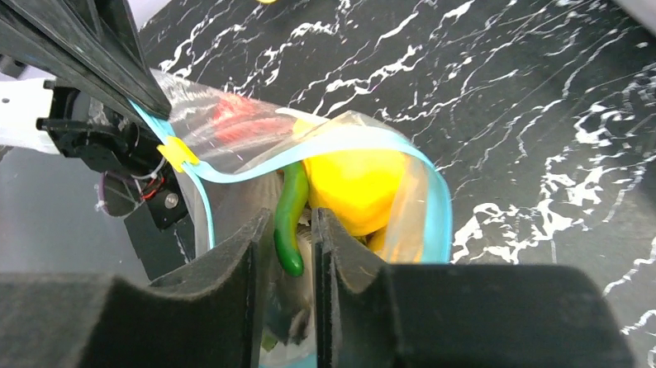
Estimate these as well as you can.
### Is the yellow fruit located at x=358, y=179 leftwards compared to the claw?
No

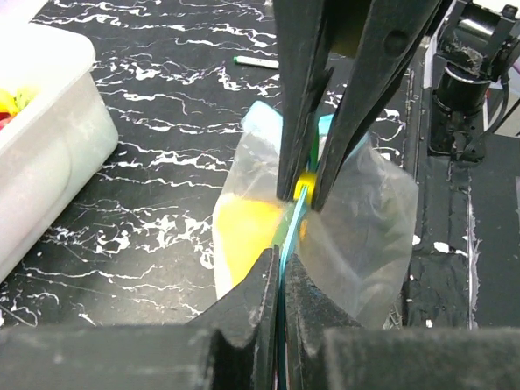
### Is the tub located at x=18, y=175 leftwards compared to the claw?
Yes

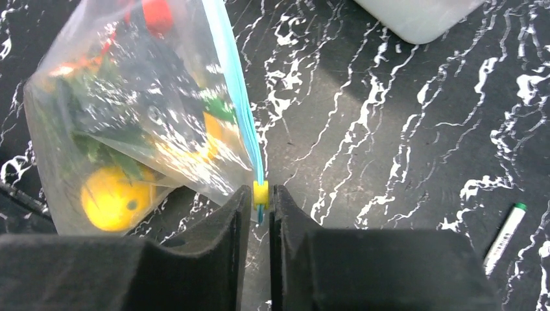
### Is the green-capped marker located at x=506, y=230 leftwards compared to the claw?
No

